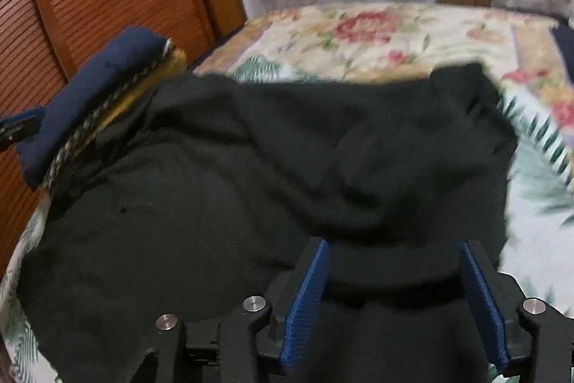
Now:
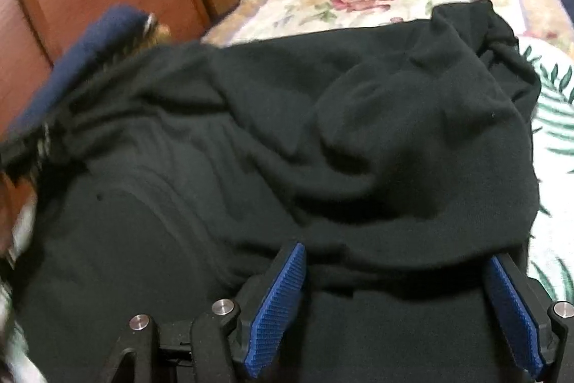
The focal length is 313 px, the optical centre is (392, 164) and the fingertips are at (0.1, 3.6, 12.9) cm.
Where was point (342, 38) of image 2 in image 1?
[353, 92]
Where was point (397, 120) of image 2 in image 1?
[401, 169]
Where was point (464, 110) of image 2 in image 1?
[454, 161]
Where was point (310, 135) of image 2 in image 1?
[329, 177]
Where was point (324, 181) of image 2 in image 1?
[341, 215]
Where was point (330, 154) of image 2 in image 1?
[347, 195]
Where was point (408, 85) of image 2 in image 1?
[410, 140]
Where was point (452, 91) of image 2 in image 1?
[445, 147]
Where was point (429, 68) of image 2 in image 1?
[426, 127]
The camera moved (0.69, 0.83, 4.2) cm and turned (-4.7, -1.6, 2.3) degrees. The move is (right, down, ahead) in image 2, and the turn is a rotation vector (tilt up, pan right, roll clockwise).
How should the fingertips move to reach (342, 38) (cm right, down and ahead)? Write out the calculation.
Match in image 1: (353, 92)
Lens distortion: too large to triangulate
Estimated depth ≈ 19.6 cm
Right of the camera ≈ -3.4 cm
Down from the camera ≈ -8.5 cm
From the fingertips = (right, down, depth) − fingertips = (-3.4, -8.5, 19.6) − (0.1, 3.6, 12.9) = (-3.5, -12.1, 6.7) cm
If I closed now, would that point be between the fingertips? no
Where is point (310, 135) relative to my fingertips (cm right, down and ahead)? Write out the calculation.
Match in image 1: (329, 177)
Lens distortion: small
Corrected for the turn = (329, 177) rotated by (4.7, 1.6, -2.3) degrees = (338, 154)
Disparity in x = 338 − 310 = 28 px
Pixels from centre = 338 − 392 = -54 px
Depth = (focal length × move right − pixels from centre × move ahead) ÷ disparity = (313 × 0.69 − (-54) × 4.2) ÷ 28 = (215.97 − (-226.8)) ÷ 28 = 442.77 ÷ 28 = 15.8 cm
Right of the camera ≈ -4.3 cm
Down from the camera ≈ -1.5 cm
From the fingertips = (right, down, depth) − fingertips = (-4.3, -1.5, 15.8) − (0.1, 3.6, 12.9) = (-4.4, -5.1, 2.9) cm
If I closed now, would that point be between the fingertips? no
